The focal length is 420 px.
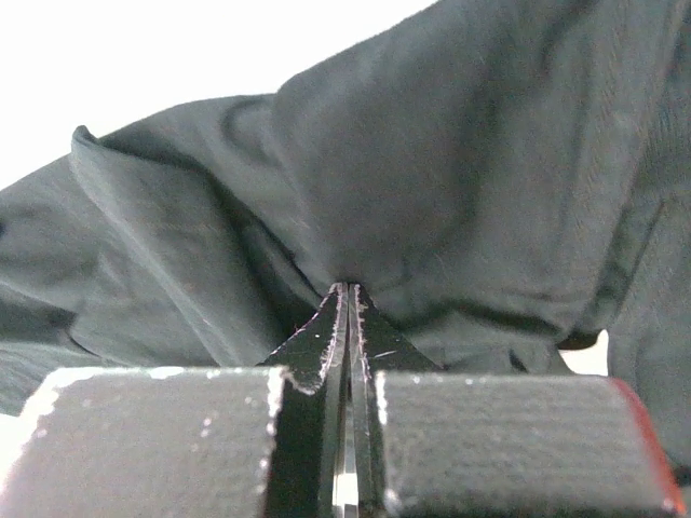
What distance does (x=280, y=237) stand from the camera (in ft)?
0.57

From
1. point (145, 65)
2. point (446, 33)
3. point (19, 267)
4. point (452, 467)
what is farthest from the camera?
point (19, 267)

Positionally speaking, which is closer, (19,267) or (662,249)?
(662,249)

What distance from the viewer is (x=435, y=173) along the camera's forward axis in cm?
13.4

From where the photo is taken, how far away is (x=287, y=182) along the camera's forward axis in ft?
0.49

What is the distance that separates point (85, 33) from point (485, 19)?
143mm

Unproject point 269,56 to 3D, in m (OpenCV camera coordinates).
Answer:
(-0.028, -0.068, 0.141)

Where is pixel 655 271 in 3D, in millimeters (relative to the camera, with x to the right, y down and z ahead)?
(96, 4, 132)

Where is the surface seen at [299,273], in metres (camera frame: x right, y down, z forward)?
(-0.022, 0.006, 0.177)

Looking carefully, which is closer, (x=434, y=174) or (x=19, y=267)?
(x=434, y=174)

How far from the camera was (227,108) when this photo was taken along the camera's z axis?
5.98 inches

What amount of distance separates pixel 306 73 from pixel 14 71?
0.438 ft

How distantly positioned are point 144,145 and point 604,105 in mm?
161

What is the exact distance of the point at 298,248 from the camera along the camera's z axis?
17.1 centimetres

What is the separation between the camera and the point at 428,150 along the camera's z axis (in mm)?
129

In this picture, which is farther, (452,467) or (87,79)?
(87,79)

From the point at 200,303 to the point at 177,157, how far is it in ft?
0.19

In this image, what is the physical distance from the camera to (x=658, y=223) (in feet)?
0.43

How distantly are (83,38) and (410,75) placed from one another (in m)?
0.13

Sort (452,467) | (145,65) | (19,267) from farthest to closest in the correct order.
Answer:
1. (19,267)
2. (145,65)
3. (452,467)

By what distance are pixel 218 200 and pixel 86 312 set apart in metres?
0.11

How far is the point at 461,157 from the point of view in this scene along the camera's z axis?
0.430 feet

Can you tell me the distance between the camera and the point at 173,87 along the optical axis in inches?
6.14
